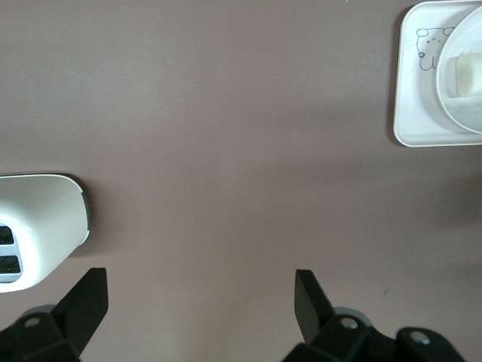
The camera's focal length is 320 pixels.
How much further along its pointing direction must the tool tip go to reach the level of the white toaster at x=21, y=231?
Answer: 9.2in.
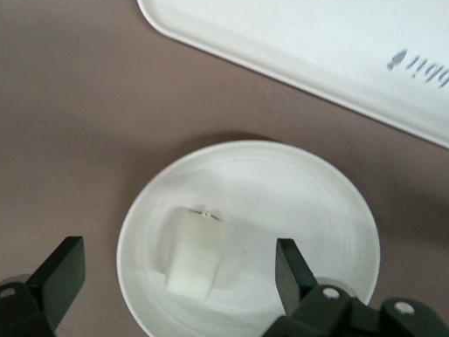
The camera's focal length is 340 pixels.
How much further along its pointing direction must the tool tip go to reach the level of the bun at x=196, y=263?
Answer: 3.2in.
